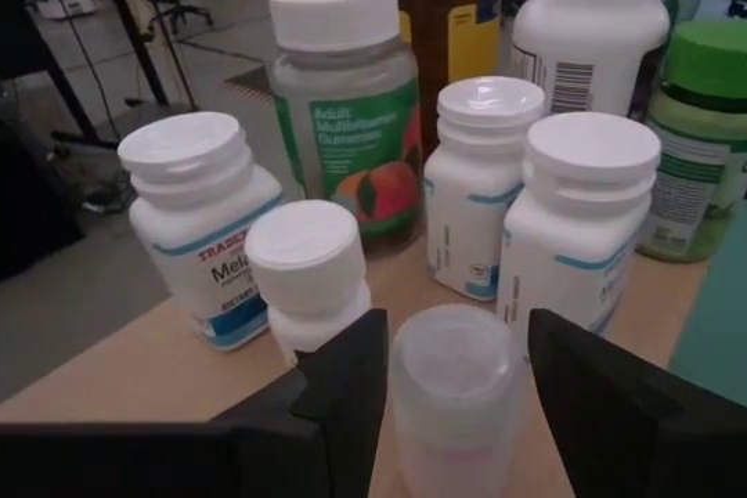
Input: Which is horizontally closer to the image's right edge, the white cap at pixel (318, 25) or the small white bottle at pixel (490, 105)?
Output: the small white bottle
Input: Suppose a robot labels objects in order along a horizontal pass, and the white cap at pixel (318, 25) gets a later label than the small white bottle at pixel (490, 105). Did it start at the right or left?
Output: right
